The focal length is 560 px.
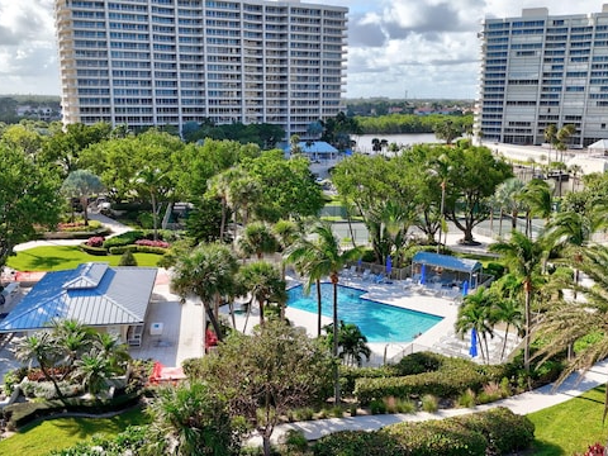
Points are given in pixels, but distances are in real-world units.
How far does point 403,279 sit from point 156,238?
23.5m

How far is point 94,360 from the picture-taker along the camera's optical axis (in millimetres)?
22677

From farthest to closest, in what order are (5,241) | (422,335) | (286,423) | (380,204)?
(380,204) → (5,241) → (422,335) → (286,423)

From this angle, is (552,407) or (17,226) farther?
(17,226)

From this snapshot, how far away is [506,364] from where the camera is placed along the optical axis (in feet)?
84.1

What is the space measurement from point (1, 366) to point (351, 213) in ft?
112

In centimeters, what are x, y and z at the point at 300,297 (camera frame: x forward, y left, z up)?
(3962, 23, -488)

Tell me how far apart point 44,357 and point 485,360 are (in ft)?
67.2

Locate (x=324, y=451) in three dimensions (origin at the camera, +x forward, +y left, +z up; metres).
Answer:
(18.51, -0.69, -7.38)

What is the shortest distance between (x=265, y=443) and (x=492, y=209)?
130 feet

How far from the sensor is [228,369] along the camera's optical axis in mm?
17999

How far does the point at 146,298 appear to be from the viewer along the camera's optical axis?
104ft

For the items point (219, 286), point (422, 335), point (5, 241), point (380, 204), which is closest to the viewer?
point (219, 286)

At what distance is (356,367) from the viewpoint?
26408 mm

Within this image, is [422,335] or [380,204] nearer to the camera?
[422,335]

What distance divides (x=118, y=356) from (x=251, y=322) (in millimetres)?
11202

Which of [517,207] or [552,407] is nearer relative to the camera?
[552,407]

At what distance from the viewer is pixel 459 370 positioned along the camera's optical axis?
2469 centimetres

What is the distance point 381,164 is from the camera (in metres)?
49.7

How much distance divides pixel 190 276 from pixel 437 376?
11777 millimetres

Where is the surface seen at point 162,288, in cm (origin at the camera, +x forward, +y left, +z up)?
(4003, 1011, -430)

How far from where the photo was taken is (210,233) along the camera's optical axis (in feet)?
156

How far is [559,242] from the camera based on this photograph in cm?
2693
